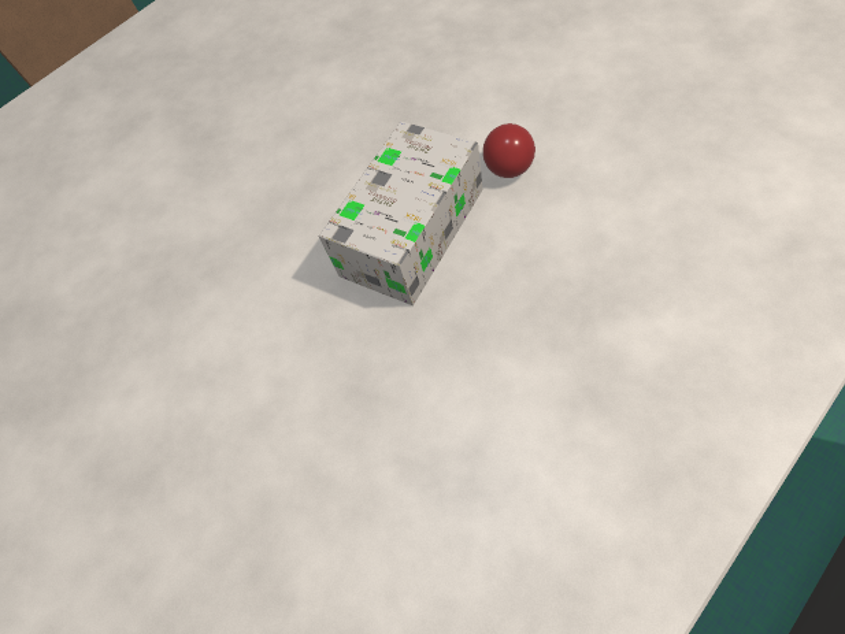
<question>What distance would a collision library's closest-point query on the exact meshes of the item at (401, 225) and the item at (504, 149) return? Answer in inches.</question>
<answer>0.4 inches</answer>
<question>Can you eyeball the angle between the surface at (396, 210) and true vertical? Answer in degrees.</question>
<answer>90°</answer>
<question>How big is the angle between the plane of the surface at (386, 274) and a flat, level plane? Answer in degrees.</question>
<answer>90°</answer>
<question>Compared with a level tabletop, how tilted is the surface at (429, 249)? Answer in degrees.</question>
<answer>90°</answer>
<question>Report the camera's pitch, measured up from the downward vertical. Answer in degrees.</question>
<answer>31°</answer>
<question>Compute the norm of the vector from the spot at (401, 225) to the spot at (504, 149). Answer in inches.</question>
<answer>4.1 inches</answer>
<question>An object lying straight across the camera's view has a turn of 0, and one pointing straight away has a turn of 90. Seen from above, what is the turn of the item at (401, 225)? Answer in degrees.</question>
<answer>62°</answer>
